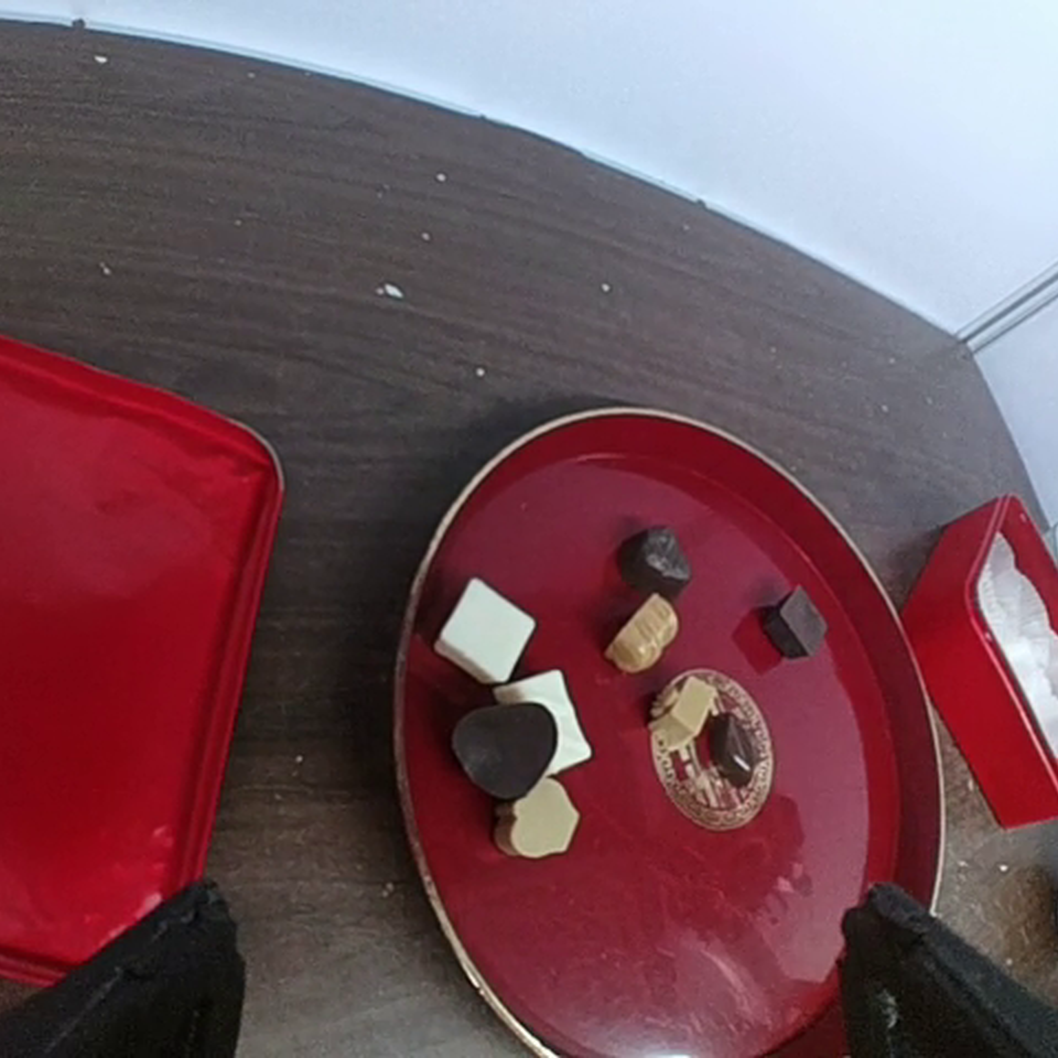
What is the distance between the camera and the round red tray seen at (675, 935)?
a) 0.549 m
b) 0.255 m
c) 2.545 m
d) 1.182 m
b) 0.255 m
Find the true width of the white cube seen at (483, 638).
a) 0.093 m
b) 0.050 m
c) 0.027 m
c) 0.027 m
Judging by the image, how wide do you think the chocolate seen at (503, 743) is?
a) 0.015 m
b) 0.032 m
b) 0.032 m
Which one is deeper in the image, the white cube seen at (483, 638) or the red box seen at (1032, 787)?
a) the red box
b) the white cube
a) the red box
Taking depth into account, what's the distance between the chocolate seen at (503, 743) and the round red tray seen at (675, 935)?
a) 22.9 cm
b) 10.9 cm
b) 10.9 cm
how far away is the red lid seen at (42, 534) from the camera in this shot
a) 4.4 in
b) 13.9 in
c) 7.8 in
c) 7.8 in
